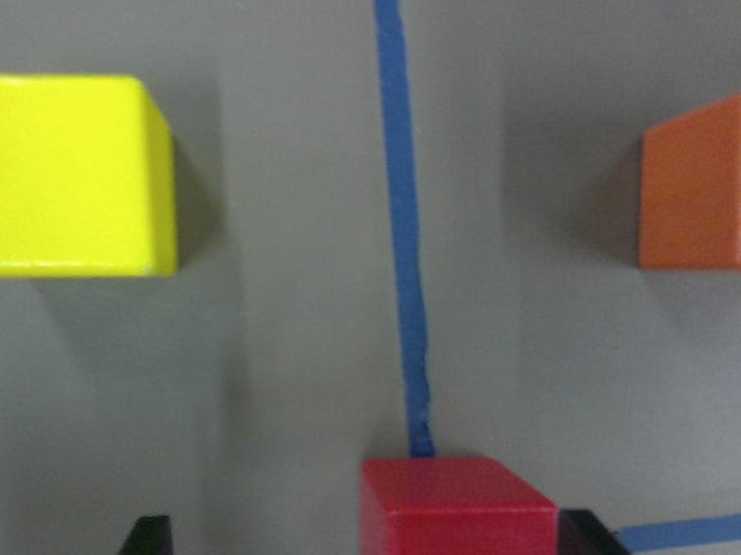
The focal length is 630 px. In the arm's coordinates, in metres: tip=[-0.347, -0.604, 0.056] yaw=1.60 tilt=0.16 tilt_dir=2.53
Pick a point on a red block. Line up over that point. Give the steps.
Red block: at (459, 536)
Going straight down, the gripper lands at: (332, 470)
Gap right in the image ≈ 0.029 m
Gap up in the image ≈ -0.007 m
Image right, in the arm's axes = (cos(yaw), sin(yaw)) = (cos(1.60), sin(1.60)) = (-0.029, 1.000)
Image up, in the arm's axes = (-sin(yaw), cos(yaw)) = (-1.000, -0.029)
Move = gap right × image right + gap up × image up = 0.029 × (-0.029, 1.000) + (-0.007) × (-1.000, -0.029) = (0.006, 0.029) m
New position = tip + move = (-0.347, -0.604) + (0.006, 0.029) = (-0.341, -0.575) m
Distance to move = √(0.006² + 0.029²) = 0.030 m
Lined up before moving (within 0.02 m)? 0.030 ≥ 0.02, so no
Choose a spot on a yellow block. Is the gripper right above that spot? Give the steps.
Yellow block: at (60, 159)
Going straight down, the gripper lands at: (332, 470)
Gap right in the image ≈ -0.072 m
Gap up in the image ≈ 0.094 m
Image right, in the arm's axes = (cos(yaw), sin(yaw)) = (cos(1.60), sin(1.60)) = (-0.029, 1.000)
Image up, in the arm's axes = (-sin(yaw), cos(yaw)) = (-1.000, -0.029)
Move = gap right × image right + gap up × image up = -0.072 × (-0.029, 1.000) + 0.094 × (-1.000, -0.029) = (-0.092, -0.075) m
New position = tip + move = (-0.347, -0.604) + (-0.092, -0.075) = (-0.439, -0.679) m
Distance to move = √((-0.092)² + (-0.075)²) = 0.119 m
Lined up (within 0.02 m)? 0.119 ≥ 0.02, so no
